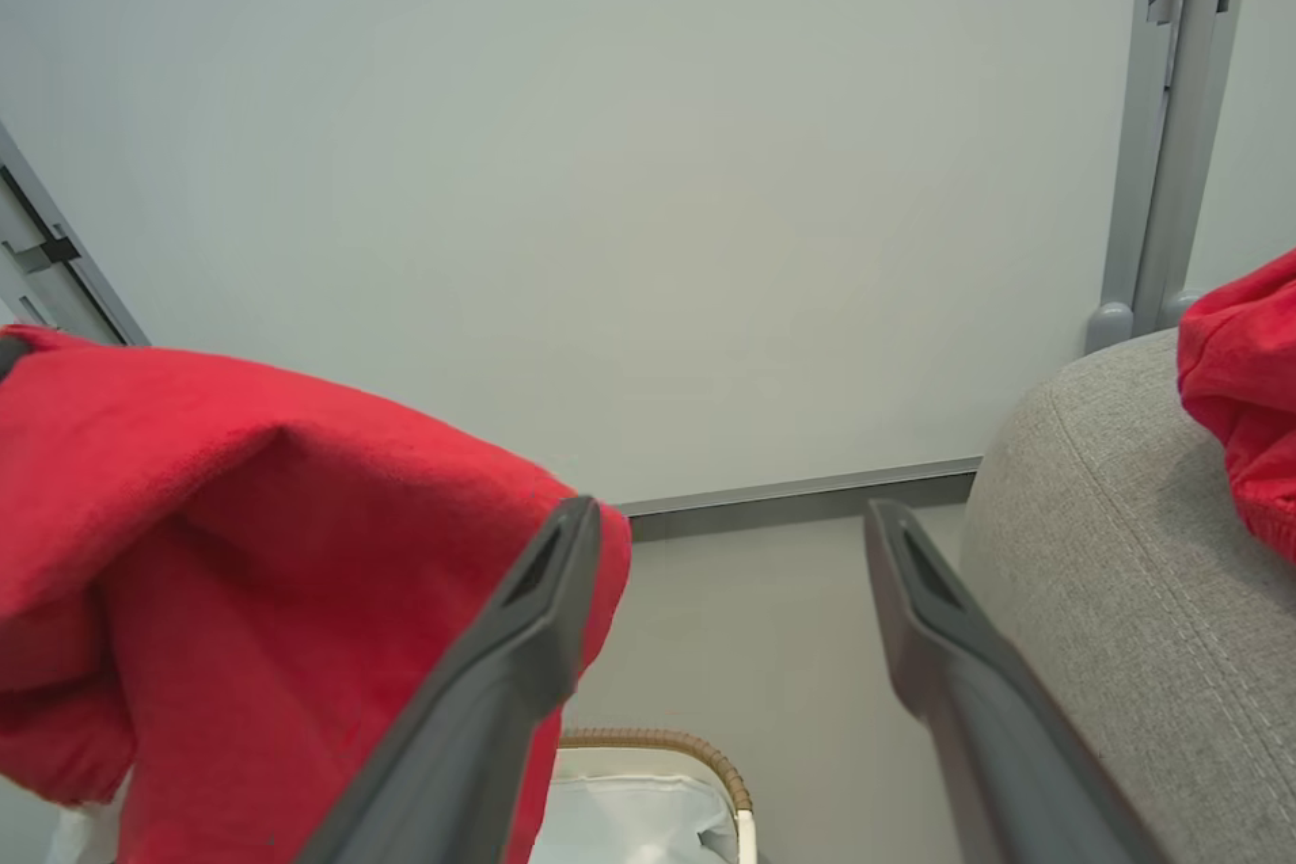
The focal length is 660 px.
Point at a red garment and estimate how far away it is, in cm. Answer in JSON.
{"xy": [208, 574], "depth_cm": 17.2}
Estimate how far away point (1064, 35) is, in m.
0.488
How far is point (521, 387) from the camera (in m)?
0.686
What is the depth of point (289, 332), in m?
0.661
